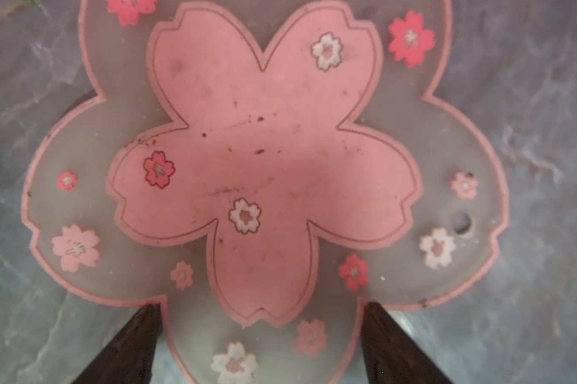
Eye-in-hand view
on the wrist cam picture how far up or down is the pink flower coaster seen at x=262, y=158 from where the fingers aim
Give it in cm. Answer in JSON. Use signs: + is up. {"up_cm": 4.5}
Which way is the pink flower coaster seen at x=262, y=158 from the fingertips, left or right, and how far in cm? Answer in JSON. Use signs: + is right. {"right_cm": 0.4}
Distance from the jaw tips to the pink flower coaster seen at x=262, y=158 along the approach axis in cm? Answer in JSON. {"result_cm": 2.4}
